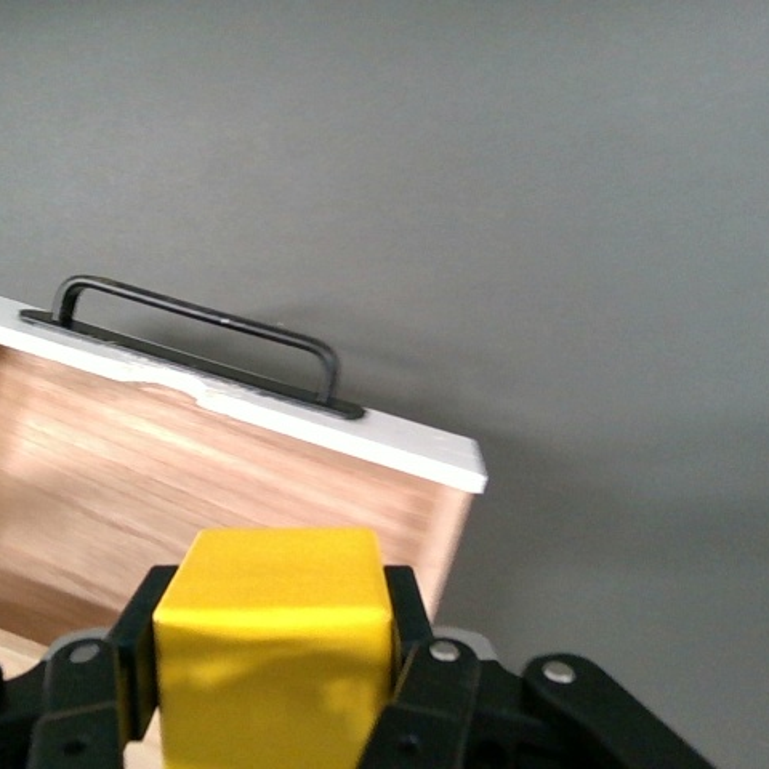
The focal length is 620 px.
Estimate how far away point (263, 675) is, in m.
0.124
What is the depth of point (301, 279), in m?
0.461
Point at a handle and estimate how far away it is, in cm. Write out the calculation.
Location: (64, 308)
Endpoints: (56, 294), (337, 379)
Size in the image = sqrt((337 - 56)**2 + (379 - 294)**2) = 294 px
True size ~ 16.1 cm
Depth = focal length * true size / size in the image = 620 * 16.1 / 294 = 34.0 cm
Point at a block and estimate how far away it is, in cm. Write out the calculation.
Location: (274, 617)
Endpoints: (156, 648), (391, 648)
Size in the image = 391 - 156 = 235 px
True size ~ 4.7 cm
Depth = focal length * true size / size in the image = 620 * 4.7 / 235 = 12.4 cm
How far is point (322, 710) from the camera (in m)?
0.126
